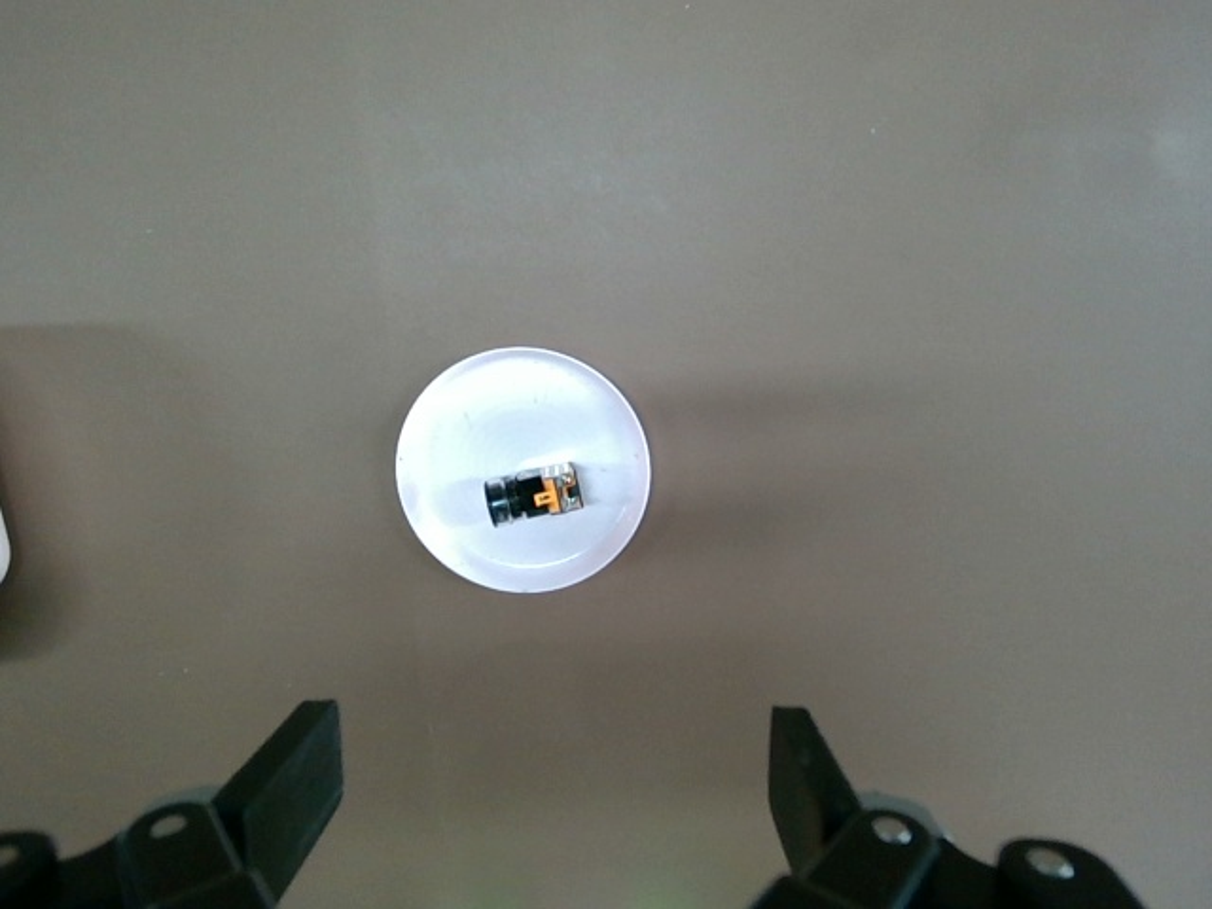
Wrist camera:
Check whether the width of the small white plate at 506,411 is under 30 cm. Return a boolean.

True

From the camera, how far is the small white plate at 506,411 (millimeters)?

It's about 541 mm away.

